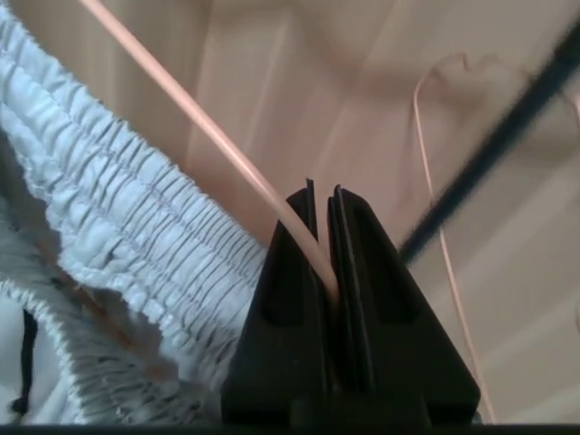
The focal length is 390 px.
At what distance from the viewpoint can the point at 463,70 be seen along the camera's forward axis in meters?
0.396

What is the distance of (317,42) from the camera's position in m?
0.390

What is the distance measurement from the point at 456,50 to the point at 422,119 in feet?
0.261

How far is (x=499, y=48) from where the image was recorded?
1.241 feet

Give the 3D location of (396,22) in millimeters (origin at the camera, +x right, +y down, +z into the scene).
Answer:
(101, -185, 366)

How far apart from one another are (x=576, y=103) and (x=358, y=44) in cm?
24.8

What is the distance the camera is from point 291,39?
1.286 ft

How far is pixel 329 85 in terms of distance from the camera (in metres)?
0.423

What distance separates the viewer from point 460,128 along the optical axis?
1.453ft

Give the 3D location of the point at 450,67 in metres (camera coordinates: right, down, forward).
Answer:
(0.163, -0.153, 0.394)

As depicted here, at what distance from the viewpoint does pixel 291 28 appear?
385mm

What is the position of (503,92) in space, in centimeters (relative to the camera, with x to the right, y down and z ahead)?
(22.8, -13.4, 41.1)

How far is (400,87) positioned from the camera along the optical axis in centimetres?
41.3

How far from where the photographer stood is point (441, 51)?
1.256 feet
